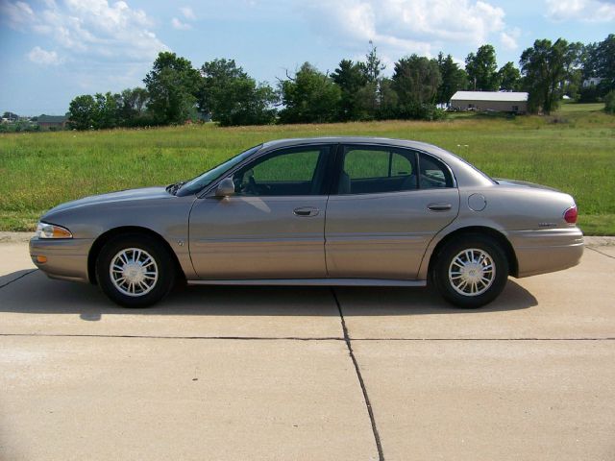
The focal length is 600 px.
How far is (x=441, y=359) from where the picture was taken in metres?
4.38

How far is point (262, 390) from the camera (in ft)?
12.7

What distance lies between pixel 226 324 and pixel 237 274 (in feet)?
1.81

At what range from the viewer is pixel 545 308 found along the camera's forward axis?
563 centimetres

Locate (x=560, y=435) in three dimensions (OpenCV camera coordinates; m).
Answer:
(1.41, 1.14, 3.35)

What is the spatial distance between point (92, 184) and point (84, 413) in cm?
993

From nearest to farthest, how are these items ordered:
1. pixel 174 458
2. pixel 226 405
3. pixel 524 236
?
pixel 174 458, pixel 226 405, pixel 524 236

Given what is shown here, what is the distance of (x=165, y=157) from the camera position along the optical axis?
22375mm

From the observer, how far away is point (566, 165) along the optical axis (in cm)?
1805

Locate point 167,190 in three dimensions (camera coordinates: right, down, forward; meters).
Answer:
(-1.38, -0.39, 5.97)

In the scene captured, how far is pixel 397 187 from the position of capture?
5.59 m

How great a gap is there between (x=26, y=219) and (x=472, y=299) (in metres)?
7.40

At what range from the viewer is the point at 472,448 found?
321cm

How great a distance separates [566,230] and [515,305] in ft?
2.77

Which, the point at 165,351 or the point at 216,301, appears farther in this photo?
the point at 216,301

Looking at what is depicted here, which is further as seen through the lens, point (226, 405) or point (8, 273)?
point (8, 273)

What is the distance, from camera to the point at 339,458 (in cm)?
311

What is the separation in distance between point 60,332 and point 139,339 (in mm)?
696

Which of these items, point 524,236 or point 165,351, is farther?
point 524,236

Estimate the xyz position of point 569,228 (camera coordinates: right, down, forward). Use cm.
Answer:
(241, -2, 556)

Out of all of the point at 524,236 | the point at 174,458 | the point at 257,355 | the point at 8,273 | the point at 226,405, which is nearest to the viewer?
the point at 174,458

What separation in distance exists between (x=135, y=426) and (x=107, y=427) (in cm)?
15

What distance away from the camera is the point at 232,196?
5.48 meters
